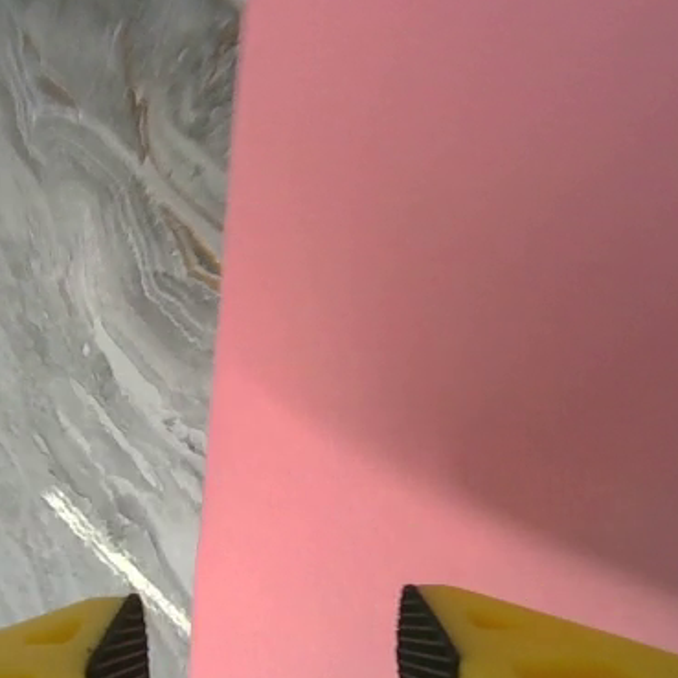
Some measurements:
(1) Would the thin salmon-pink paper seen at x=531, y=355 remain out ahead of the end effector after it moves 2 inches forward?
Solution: no
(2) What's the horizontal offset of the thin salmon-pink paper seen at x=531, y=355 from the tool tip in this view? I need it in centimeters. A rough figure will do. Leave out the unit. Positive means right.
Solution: +4
